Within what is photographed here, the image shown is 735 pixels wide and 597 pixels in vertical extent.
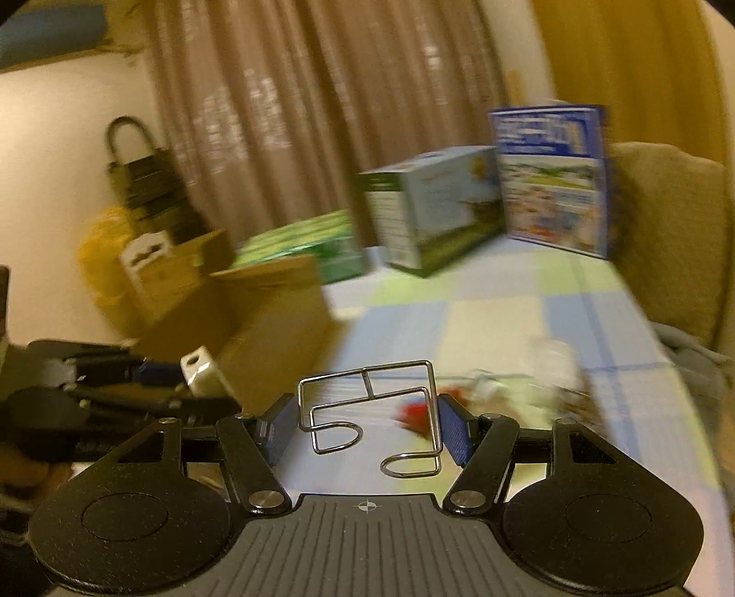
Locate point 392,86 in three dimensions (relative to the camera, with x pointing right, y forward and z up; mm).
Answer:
(112, 1283, 1030)

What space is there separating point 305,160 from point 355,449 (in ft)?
5.21

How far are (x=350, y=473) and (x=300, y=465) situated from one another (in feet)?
0.19

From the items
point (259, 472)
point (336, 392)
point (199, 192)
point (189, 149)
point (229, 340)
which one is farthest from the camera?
point (199, 192)

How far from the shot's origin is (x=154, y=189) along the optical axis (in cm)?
167.3

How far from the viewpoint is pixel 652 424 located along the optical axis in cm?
24.4

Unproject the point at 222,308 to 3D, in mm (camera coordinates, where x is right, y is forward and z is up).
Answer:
(-268, 593, 16)

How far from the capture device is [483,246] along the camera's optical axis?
0.70 meters

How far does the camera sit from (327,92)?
4.388 ft

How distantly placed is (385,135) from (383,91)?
0.22 meters

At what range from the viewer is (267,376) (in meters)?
0.37

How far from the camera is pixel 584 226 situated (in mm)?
525

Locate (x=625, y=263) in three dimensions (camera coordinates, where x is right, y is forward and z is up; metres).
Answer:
(0.561, 0.589, 0.117)

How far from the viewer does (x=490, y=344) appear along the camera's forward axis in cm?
43.2

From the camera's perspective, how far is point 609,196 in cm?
47.3

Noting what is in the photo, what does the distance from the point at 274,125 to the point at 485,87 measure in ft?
3.41

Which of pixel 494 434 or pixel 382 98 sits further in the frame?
pixel 382 98

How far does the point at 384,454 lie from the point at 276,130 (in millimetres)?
1693

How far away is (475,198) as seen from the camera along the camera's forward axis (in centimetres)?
64.8

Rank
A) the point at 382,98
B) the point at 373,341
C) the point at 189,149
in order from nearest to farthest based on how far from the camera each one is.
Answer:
the point at 373,341, the point at 382,98, the point at 189,149

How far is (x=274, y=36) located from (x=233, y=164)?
76.3 cm

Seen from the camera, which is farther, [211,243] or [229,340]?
[211,243]

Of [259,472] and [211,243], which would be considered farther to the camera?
[211,243]
